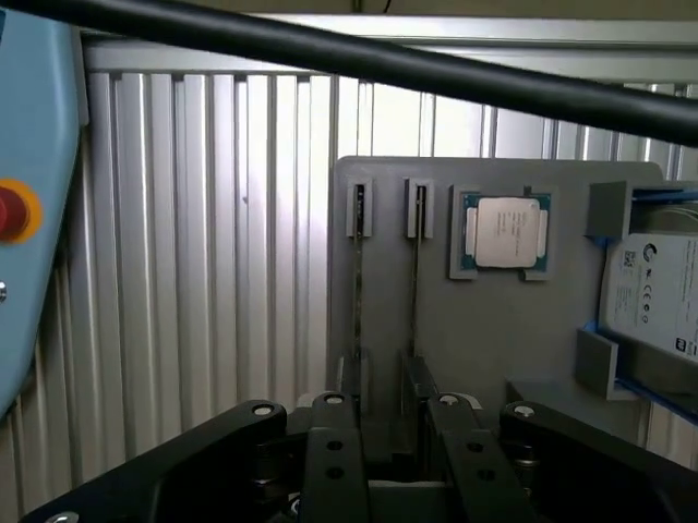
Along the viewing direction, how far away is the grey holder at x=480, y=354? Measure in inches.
~11.1 in.

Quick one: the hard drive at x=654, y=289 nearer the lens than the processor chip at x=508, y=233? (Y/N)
Y.

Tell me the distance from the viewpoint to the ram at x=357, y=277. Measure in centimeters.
~27.3 cm.

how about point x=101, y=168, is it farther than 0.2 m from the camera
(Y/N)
Y.

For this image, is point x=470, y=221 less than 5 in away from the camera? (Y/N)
N.

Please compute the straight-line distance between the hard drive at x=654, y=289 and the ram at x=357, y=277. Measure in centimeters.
~16.4 cm.

